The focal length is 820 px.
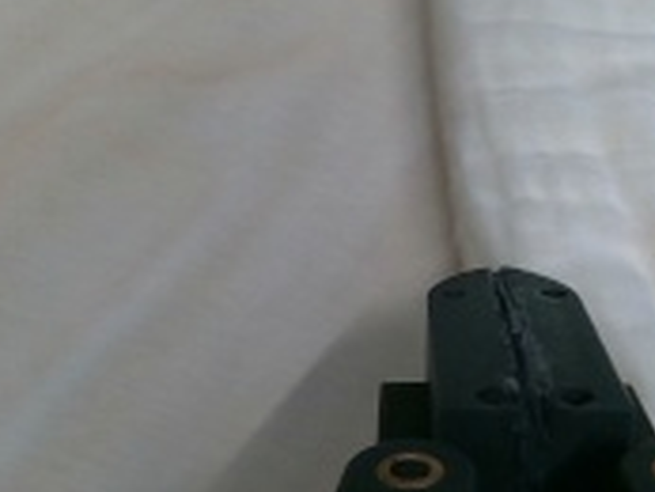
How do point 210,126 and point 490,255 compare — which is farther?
point 210,126

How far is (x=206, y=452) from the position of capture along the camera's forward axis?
4.33 inches

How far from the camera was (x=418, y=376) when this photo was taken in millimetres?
111

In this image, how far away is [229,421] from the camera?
0.365ft

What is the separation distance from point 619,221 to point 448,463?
52 millimetres

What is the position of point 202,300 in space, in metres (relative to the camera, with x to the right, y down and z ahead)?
(-0.017, 0.008, 0.118)

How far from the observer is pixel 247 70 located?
13.3 cm

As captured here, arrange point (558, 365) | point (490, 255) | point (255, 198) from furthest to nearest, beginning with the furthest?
point (255, 198)
point (490, 255)
point (558, 365)

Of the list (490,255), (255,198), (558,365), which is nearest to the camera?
(558,365)

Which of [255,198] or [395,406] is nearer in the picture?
[395,406]

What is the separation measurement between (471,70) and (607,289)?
37 mm

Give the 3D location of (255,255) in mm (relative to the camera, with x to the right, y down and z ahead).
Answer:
(-10, 1, 120)

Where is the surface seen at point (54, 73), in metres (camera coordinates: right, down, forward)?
(-0.041, -0.026, 0.133)

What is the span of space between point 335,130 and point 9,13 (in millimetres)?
55

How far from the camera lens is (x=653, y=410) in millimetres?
94

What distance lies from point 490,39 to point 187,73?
47 millimetres

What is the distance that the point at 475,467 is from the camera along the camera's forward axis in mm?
69

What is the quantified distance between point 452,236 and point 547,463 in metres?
0.043

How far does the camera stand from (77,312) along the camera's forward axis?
118mm

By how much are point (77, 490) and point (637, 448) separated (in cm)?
7.2

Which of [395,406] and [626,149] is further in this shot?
[626,149]

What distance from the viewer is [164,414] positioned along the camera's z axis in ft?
0.368

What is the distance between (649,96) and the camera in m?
0.118
